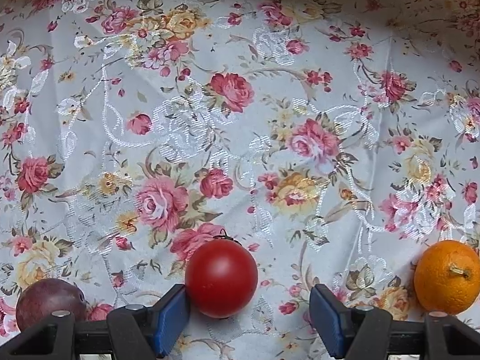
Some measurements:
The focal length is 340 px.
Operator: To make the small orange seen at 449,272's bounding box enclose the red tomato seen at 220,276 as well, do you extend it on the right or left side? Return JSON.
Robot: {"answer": "left"}
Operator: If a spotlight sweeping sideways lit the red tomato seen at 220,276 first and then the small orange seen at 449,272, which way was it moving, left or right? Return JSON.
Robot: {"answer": "right"}
